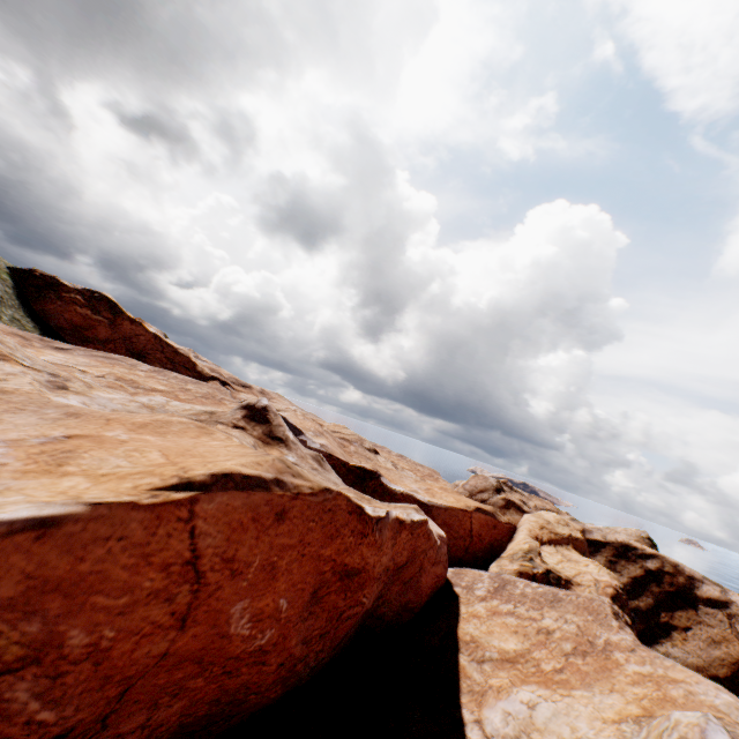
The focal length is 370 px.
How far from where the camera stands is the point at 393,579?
1828 cm

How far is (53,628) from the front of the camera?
6.43 meters

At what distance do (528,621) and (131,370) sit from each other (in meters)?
34.7

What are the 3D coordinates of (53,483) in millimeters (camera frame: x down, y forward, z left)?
(2240, 7277, 6220)

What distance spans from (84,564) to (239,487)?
3.15m

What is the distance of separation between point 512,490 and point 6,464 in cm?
6183

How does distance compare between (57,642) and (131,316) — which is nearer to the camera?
(57,642)

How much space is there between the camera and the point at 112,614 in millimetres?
7078

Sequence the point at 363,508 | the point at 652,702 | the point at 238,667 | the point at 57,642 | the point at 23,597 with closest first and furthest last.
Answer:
the point at 23,597 → the point at 57,642 → the point at 238,667 → the point at 363,508 → the point at 652,702

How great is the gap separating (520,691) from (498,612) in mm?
5060

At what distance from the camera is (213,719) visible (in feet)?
35.3

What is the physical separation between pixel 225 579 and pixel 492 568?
27.9m

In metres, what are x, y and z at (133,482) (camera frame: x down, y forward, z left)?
(2.41, 7.92, 5.06)

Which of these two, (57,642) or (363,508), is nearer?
(57,642)

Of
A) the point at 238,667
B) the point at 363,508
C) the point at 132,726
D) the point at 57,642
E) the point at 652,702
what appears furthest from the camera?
the point at 652,702

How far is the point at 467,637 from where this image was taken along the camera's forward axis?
18.8 m

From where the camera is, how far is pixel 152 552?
743 cm

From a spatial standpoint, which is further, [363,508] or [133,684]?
[363,508]

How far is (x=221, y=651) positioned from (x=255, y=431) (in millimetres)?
17250

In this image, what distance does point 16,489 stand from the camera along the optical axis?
6863 mm

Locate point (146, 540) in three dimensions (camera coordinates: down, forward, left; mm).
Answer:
(3381, 7285, 4405)

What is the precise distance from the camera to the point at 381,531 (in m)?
14.5

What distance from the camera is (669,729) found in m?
11.8
